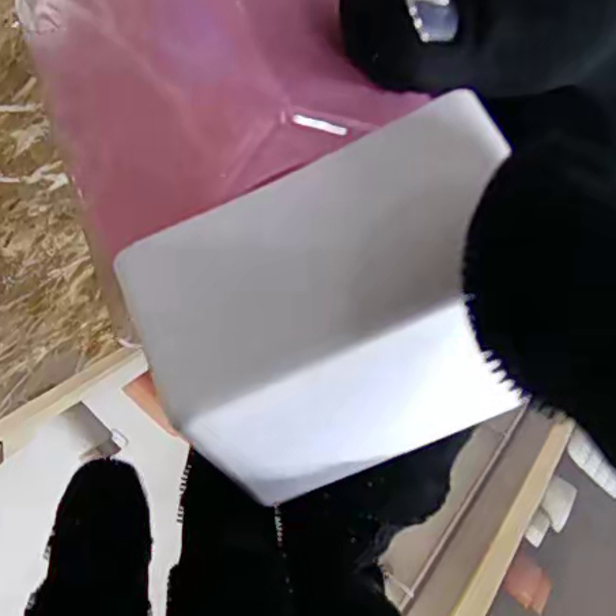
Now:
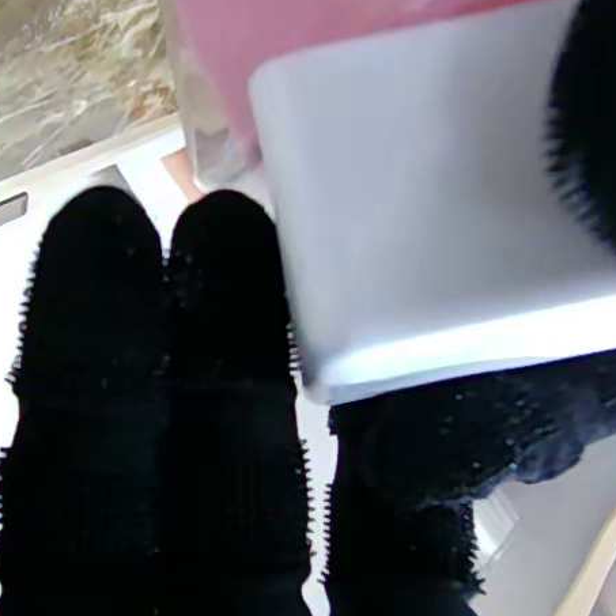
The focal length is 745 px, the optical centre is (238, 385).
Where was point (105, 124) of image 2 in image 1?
[65, 365]
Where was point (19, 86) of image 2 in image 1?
out of view
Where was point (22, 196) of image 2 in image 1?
out of view
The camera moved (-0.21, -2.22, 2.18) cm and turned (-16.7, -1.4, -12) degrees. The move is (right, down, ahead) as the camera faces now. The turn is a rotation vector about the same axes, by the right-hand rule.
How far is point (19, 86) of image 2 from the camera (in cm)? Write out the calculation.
In image 1: out of view, so can't triangulate
Estimated depth ≈ 45.5 cm
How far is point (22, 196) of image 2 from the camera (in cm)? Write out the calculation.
In image 1: out of view, so can't triangulate
Estimated depth ≈ 62.8 cm
